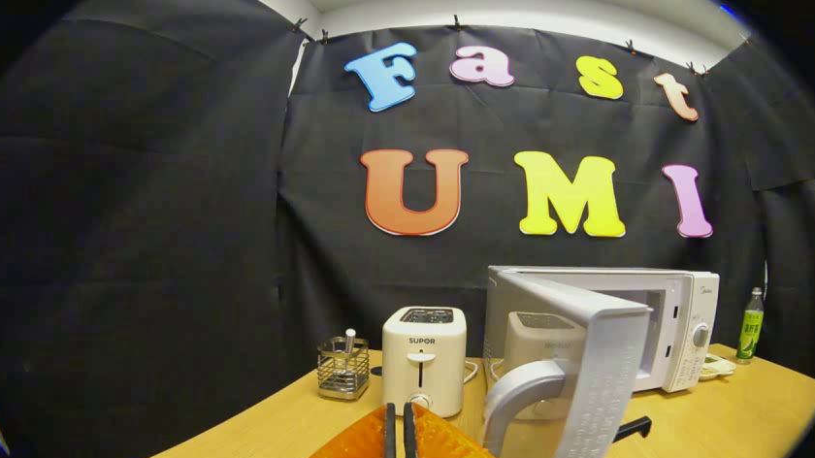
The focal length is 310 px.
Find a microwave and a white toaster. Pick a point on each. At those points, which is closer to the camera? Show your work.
Microwave: at (658, 286), depth ≈ 35.8 cm
White toaster: at (425, 330), depth ≈ 39.9 cm
Compare the depths: 35.8 < 39.9
Closer: microwave
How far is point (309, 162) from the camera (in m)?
0.822
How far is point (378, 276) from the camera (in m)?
0.816
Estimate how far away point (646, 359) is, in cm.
38.6
